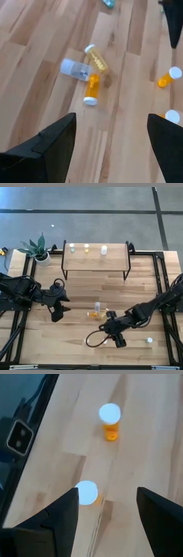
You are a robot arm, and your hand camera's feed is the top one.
Straight-line range from the fingertips to the orange bottle near 92,89: 23.9 cm.
